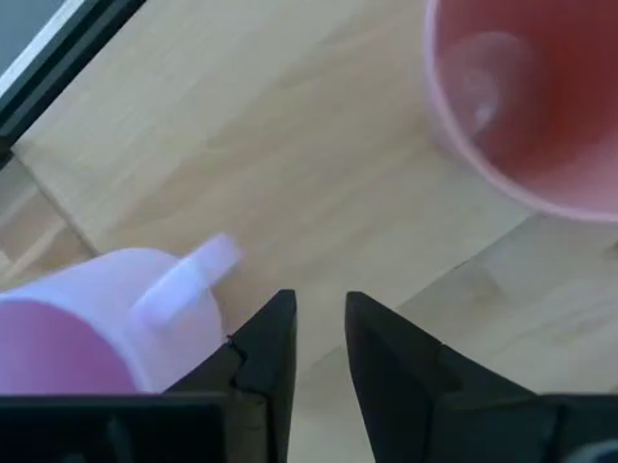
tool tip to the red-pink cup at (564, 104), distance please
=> roughly 151mm
